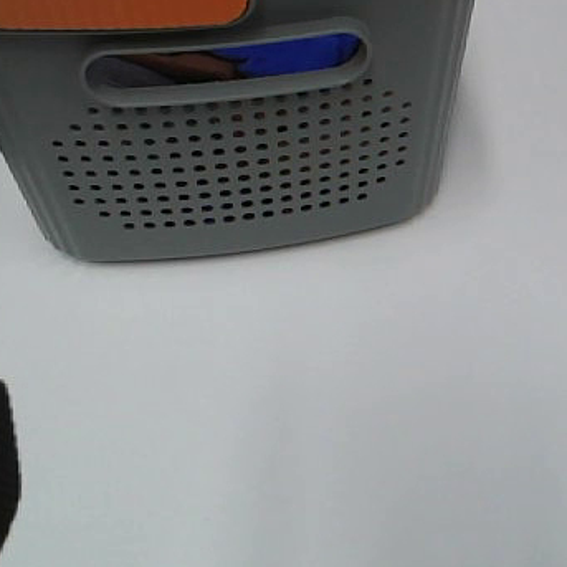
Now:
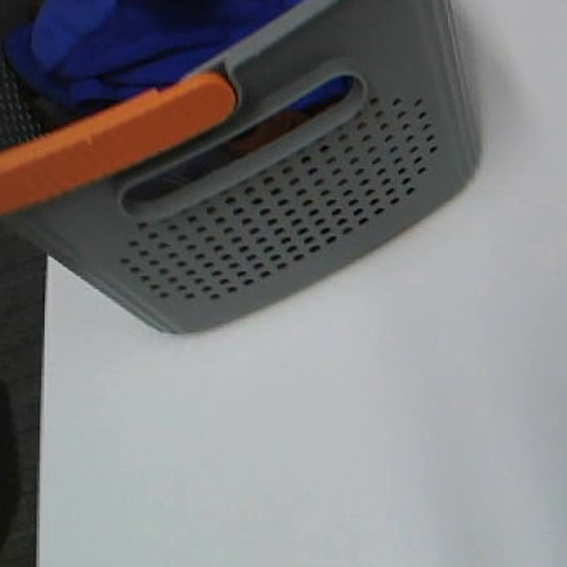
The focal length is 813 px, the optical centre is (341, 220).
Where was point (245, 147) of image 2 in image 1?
[226, 77]
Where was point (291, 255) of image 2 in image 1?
[223, 213]
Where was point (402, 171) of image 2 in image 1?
[363, 171]
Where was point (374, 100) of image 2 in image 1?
[368, 81]
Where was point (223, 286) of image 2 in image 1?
[143, 218]
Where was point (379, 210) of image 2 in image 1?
[325, 203]
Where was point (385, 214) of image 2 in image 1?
[330, 210]
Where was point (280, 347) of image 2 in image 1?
[174, 306]
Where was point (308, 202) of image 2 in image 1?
[264, 161]
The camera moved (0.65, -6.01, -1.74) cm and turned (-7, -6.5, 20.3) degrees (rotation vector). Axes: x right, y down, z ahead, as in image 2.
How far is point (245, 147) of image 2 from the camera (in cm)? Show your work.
Same point in image 1: (226, 77)
Lens distortion: small
With the camera's turn undone = (226, 77) rotated by (7, 6.5, -20.3) degrees = (255, 10)
Disparity in y = 10 − 147 = -137 px
Pixels from centre = 10 − 220 = -210 px
Depth = (focal length × move down − pixels from centre × move ahead) ÷ disparity = (813 × (-6.01) − (-210) × (-1.74)) ÷ (-137) = (-4886.13 − 365.4) ÷ (-137) = -5251.53 ÷ (-137) = 38.3 cm
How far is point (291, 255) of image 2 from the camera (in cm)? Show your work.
Same point in image 1: (223, 213)
Lens distortion: small
With the camera's turn undone = (223, 213) rotated by (7, 6.5, -20.3) degrees = (301, 141)
Disparity in y = 141 − 255 = -114 px
Pixels from centre = 141 − 220 = -79 px
Depth = (focal length × move down − pixels from centre × move ahead) ÷ disparity = (813 × (-6.01) − (-79) × (-1.74)) ÷ (-114) = (-4886.13 − 137.46) ÷ (-114) = -5023.59 ÷ (-114) = 44.1 cm
